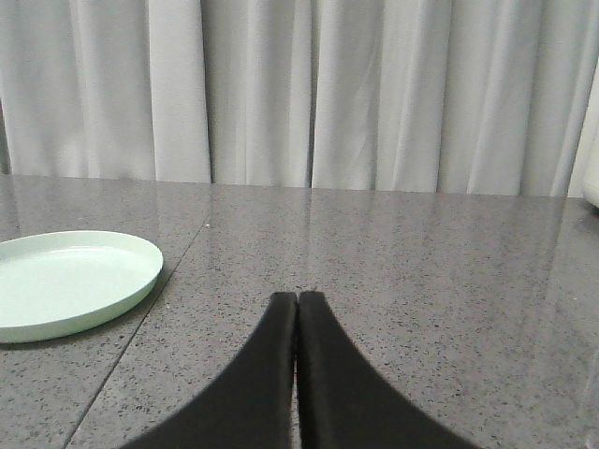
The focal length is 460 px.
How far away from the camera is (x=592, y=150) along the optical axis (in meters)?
0.687

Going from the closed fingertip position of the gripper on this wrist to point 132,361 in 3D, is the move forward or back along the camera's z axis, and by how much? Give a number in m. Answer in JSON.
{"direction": "forward", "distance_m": 0.192}

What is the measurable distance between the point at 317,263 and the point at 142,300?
17.0cm

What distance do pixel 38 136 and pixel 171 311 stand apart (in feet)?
1.789

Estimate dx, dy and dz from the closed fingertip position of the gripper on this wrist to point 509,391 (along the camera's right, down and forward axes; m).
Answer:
(0.132, 0.084, 0.173)

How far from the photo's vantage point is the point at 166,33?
0.704 meters

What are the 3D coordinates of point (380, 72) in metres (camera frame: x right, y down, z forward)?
(0.129, -0.219, 0.737)

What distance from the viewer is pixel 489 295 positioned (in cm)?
41.8

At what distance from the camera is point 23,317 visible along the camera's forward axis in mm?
358

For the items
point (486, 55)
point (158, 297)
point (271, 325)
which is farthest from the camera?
point (486, 55)

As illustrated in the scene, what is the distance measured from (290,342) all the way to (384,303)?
0.316 m

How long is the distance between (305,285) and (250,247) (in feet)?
0.360

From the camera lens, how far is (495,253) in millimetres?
513

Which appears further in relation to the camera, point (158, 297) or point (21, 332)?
point (158, 297)

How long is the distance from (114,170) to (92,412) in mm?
578

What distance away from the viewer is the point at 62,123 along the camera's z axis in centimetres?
77.0

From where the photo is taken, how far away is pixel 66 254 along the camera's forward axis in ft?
1.542

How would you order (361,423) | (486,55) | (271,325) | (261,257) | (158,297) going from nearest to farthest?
(361,423)
(271,325)
(158,297)
(261,257)
(486,55)

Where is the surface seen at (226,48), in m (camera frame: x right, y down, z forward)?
(-0.113, -0.254, 0.727)

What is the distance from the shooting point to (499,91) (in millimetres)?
718

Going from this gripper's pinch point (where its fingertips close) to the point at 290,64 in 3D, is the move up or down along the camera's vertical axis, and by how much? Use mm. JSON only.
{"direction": "up", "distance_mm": 260}

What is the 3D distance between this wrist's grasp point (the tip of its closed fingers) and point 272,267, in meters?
0.338

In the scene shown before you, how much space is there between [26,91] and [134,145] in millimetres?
181

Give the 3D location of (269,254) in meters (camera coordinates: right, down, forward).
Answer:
(-0.032, 0.047, 0.487)

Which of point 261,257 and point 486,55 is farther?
point 486,55

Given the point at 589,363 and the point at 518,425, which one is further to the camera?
the point at 589,363

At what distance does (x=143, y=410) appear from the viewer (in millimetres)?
268
